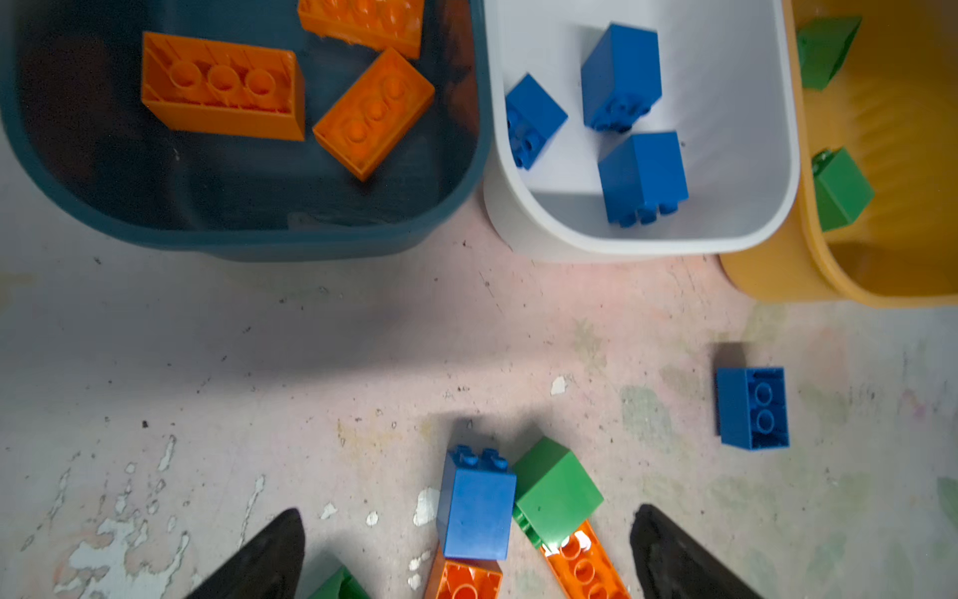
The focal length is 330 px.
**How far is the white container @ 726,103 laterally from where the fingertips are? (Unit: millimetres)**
Maybe 158 mm right.

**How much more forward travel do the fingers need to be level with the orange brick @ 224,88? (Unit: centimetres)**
13.3 cm ahead.

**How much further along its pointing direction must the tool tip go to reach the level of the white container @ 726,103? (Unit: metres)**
0.172 m from the fingertips.

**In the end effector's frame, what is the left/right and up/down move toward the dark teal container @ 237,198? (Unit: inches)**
Move the gripper 4.6 in left and 2.5 in up.

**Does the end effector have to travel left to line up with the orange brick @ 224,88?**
yes

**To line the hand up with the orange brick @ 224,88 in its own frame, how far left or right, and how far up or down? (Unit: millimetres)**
To center the orange brick @ 224,88 on the tool axis, the gripper moves 115 mm left and 110 mm up.

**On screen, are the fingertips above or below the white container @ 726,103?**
In the image, the fingertips are below the white container @ 726,103.

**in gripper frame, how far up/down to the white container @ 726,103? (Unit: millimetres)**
In the gripper's own frame, the vertical correction needed to align with the white container @ 726,103 is 107 mm up.

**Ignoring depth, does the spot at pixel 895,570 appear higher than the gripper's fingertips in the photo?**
No.

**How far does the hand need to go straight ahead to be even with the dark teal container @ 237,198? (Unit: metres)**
It's 0.124 m.

